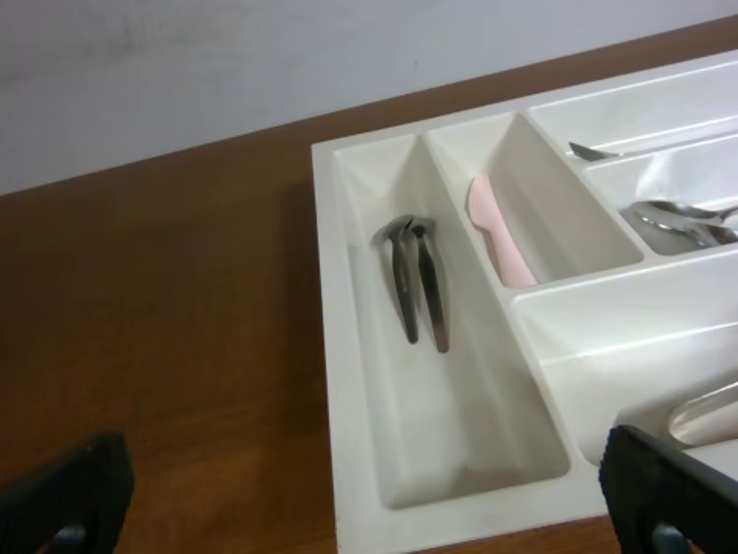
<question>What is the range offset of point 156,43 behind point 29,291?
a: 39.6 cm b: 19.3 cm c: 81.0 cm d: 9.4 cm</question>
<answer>d</answer>
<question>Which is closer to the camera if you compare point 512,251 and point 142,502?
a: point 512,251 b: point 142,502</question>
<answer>b</answer>
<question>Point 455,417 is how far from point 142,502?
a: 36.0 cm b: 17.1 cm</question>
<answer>b</answer>
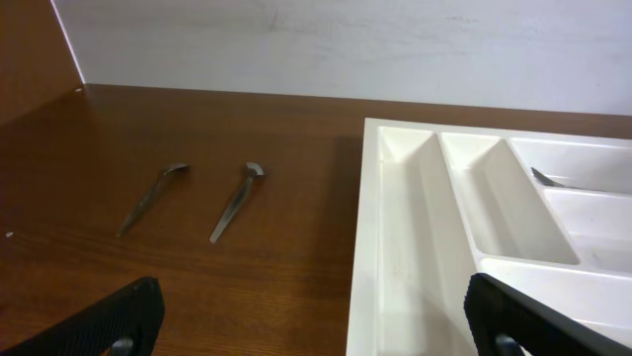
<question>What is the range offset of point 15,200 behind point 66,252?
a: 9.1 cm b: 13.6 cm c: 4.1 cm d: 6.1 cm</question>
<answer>d</answer>
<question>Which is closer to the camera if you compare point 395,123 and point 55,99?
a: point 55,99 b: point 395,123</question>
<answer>b</answer>
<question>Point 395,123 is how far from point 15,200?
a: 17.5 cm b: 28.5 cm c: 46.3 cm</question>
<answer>c</answer>
